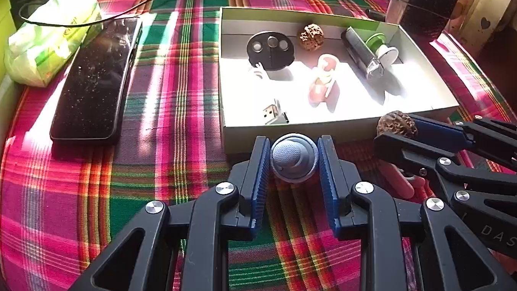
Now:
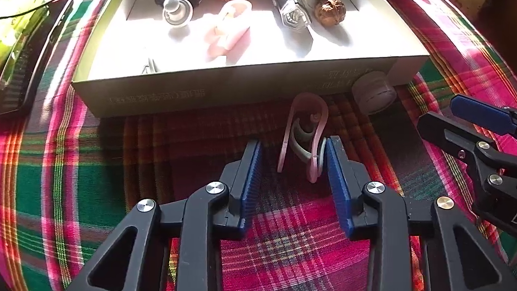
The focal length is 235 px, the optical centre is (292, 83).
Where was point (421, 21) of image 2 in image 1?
[443, 69]
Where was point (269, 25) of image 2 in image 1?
[347, 76]
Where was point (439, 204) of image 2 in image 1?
on the gripper
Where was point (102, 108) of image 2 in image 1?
[237, 148]
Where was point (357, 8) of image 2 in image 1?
[402, 61]
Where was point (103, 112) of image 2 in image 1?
[238, 149]
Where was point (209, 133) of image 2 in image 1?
hidden
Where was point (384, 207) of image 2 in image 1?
on the gripper
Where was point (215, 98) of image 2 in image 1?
[335, 138]
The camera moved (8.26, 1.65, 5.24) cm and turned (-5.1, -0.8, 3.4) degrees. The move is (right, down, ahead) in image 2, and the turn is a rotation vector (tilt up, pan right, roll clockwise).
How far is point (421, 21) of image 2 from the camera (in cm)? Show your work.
In image 1: (443, 69)
Lens distortion: too large to triangulate
Depth by eye ≈ 27.1 cm
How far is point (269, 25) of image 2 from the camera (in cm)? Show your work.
In image 1: (347, 76)
Lens distortion: small
With the camera's turn undone = (347, 76) rotated by (5.1, 0.8, -3.4) degrees = (350, 52)
Disparity in x = 350 - 269 = 81 px
Pixels from centre = 350 - 292 = 58 px
Depth = (focal length × move right - pixels from centre × move ahead) / disparity = (235 × 8.26 - 58 × 5.24) / 81 = (1941.1 - 303.92) / 81 = 1637.18 / 81 = 20.2 cm
